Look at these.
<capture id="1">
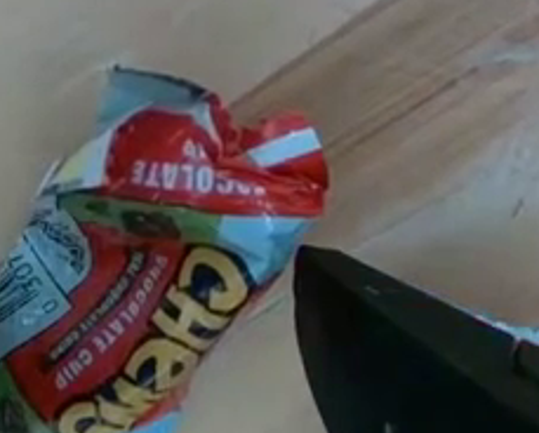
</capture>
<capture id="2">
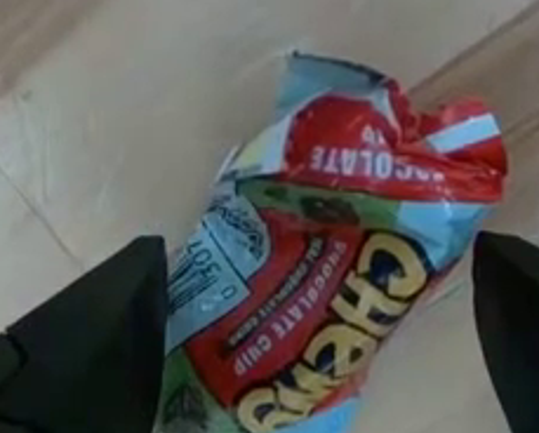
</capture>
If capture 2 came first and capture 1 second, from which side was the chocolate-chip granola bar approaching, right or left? right
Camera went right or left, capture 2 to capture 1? right
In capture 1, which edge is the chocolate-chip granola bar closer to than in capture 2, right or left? left
